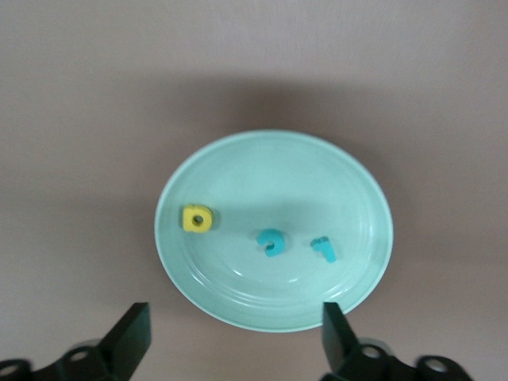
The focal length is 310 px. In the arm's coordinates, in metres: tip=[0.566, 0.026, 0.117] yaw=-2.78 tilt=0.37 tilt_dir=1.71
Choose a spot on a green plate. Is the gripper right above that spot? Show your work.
Green plate: at (291, 182)
Spot straight below the gripper: (255, 206)
Error right in the picture ≈ 0.030 m
Error up in the picture ≈ 0.023 m
Picture right, in the arm's axes = (cos(yaw), sin(yaw)) = (cos(-2.78), sin(-2.78)) = (-0.935, -0.354)
Picture up, in the arm's axes = (-sin(yaw), cos(yaw)) = (0.354, -0.935)
Move = error right × picture right + error up × picture up = 0.030 × (-0.935, -0.354) + 0.023 × (0.354, -0.935) = (-0.020, -0.032) m
Goal = tip + move = (0.566, 0.026) + (-0.020, -0.032) = (0.546, -0.006) m
Length of the move = √((-0.020)² + (-0.032)²) = 0.038 m
Lined up (within 0.02 m)? 0.038 ≥ 0.02, so no
